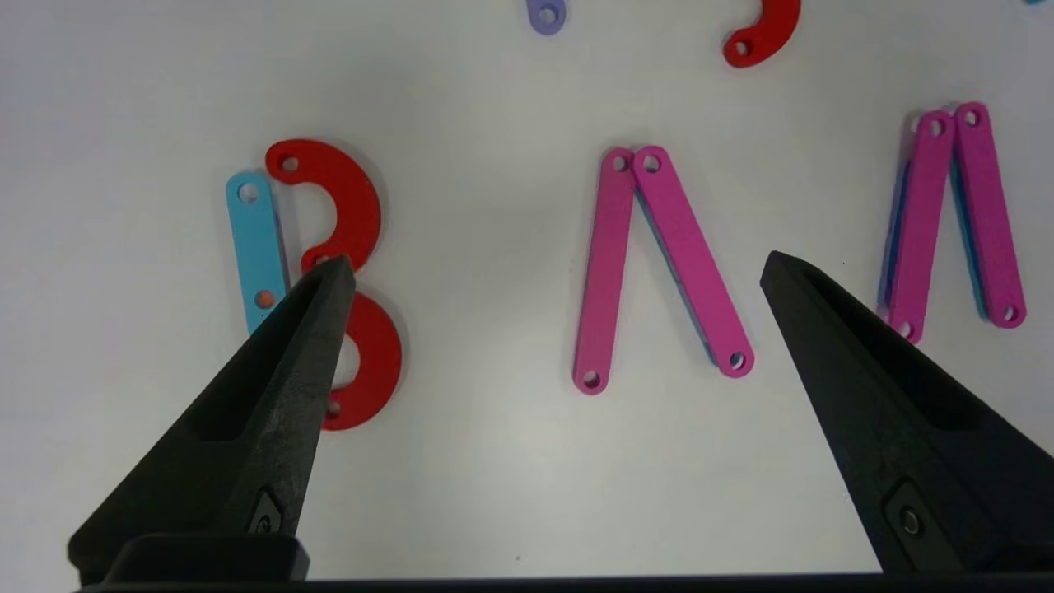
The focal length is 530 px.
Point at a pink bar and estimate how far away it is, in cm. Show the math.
Location: (664, 196)
Endpoints: (643, 148), (741, 376)
Size in pixels = sqrt((741 - 643)**2 + (376 - 148)**2) = 248 px
True size ~ 13.2 cm
Depth = focal length * true size / size in pixels = 530 * 13.2 / 248 = 28.2 cm
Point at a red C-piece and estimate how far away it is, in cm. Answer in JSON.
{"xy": [755, 42], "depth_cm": 28.2}
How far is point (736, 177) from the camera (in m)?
0.290
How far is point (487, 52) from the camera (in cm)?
27.3
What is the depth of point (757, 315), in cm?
29.5
